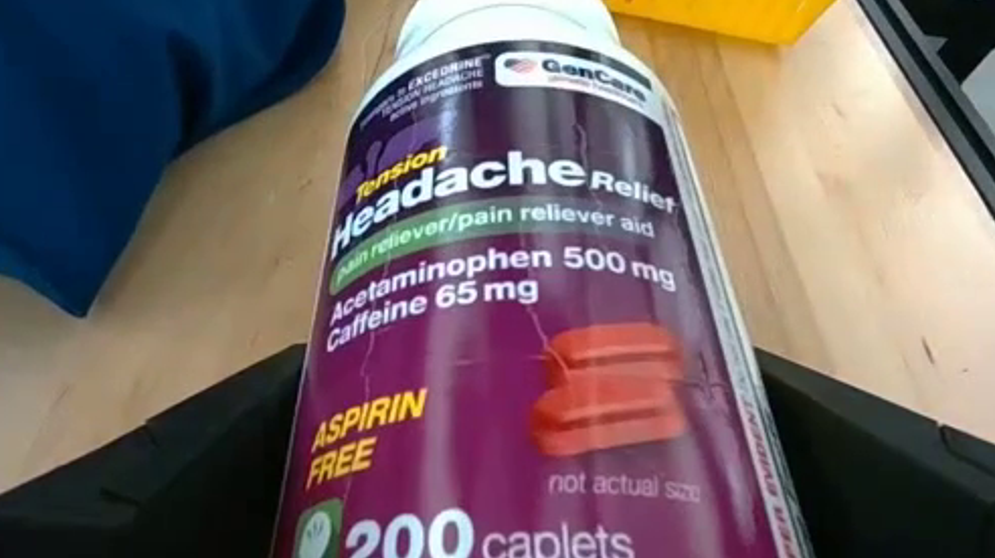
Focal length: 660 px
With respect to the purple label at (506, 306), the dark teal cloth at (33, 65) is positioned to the left in the frame.
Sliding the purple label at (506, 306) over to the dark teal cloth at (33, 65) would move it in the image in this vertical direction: up.
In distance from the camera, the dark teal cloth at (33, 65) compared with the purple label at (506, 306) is farther.
